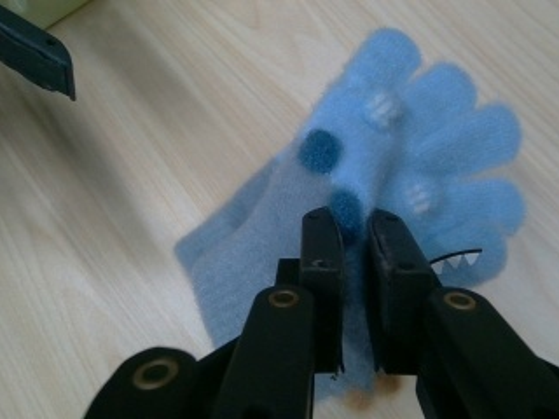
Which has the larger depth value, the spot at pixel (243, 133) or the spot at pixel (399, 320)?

The spot at pixel (243, 133).

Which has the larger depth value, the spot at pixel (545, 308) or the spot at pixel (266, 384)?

The spot at pixel (545, 308).

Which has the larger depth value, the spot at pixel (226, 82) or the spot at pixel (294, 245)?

The spot at pixel (226, 82).

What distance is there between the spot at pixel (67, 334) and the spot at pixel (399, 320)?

7.4 inches.

